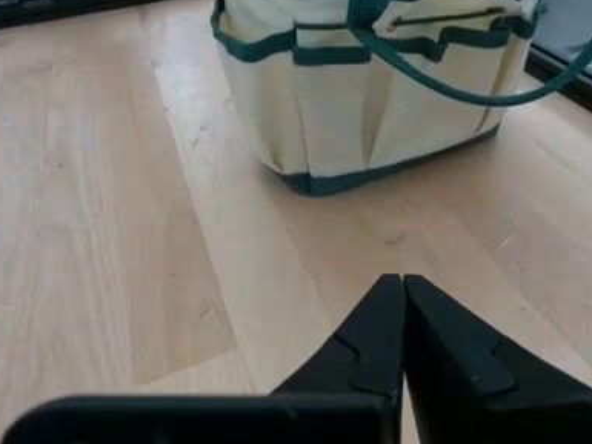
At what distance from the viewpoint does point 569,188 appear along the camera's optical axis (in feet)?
0.97

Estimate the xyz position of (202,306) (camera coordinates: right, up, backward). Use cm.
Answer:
(-4.7, -4.3, -26.3)

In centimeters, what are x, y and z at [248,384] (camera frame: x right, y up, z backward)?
(-2.0, -7.2, -22.6)

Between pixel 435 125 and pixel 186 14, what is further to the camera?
pixel 186 14

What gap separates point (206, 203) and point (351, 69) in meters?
0.13

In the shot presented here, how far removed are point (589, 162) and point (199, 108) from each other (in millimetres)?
303

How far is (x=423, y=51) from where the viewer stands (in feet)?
0.82

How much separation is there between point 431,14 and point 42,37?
0.51 m

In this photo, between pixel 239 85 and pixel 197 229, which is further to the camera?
pixel 197 229

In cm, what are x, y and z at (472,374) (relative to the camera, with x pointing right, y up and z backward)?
(2.2, -1.9, -6.1)

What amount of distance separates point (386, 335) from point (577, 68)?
192mm

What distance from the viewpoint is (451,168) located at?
0.33 metres

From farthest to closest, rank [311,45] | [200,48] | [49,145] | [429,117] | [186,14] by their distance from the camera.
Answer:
[186,14] → [200,48] → [49,145] → [429,117] → [311,45]

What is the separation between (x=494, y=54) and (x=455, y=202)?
0.09 m

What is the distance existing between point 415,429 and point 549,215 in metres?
0.16

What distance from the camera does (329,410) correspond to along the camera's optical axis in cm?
3.5

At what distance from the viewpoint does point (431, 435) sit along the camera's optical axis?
0.260 ft

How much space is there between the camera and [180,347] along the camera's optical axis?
0.24 m

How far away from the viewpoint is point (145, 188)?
34.6cm

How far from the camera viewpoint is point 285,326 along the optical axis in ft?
0.81

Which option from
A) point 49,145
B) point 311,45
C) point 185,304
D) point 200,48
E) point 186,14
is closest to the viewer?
point 311,45

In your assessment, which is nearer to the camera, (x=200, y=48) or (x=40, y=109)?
(x=40, y=109)

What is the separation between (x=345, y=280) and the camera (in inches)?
10.38
